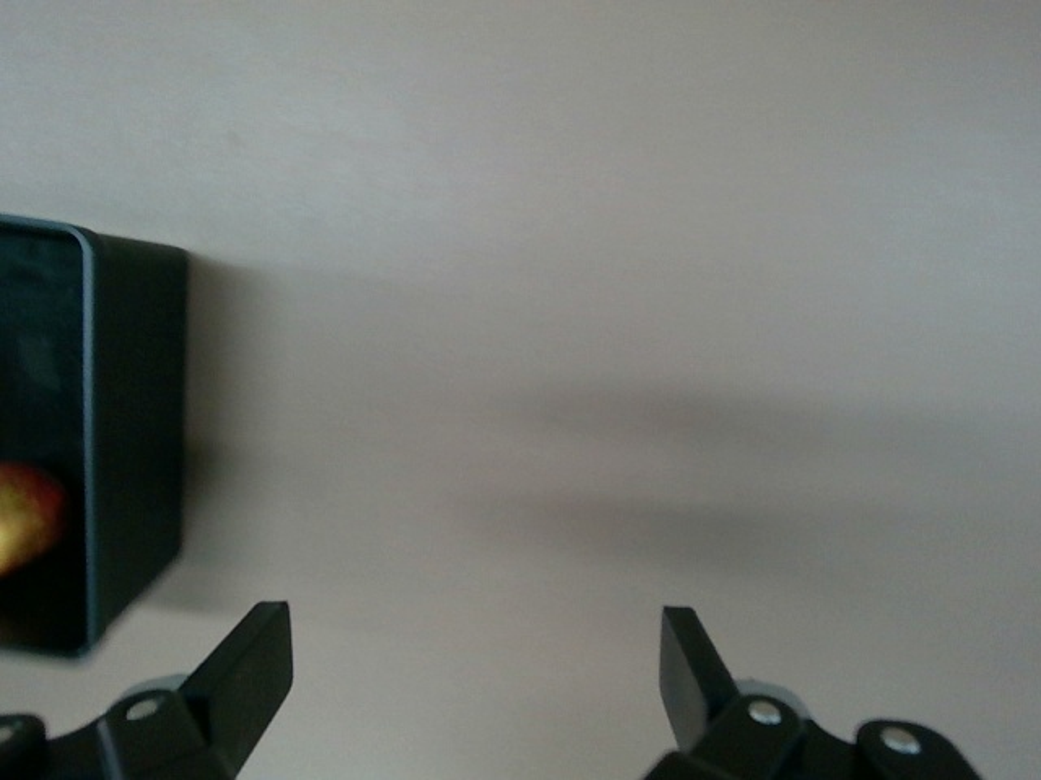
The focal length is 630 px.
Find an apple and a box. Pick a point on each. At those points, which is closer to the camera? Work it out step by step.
Apple: at (34, 499), depth: about 38.0 cm
Box: at (91, 304), depth: about 30.6 cm
Depths: 30.6 < 38.0
Answer: box
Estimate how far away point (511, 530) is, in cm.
42.3
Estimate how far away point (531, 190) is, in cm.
38.1
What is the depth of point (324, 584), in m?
0.436
